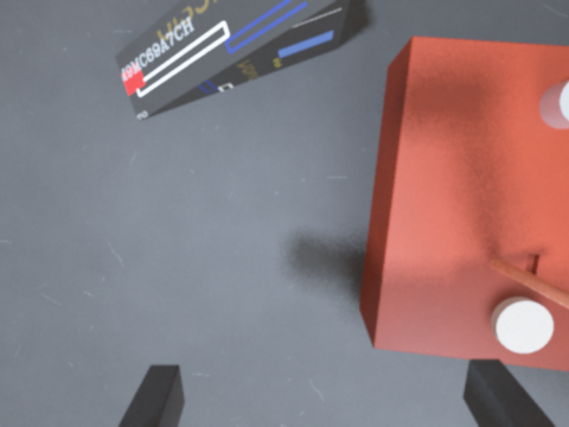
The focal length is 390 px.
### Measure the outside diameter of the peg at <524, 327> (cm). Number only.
2.8

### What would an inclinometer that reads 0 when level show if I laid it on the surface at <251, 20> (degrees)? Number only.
31

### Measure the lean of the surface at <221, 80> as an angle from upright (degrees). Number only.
0

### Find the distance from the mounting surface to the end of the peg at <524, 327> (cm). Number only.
0.7

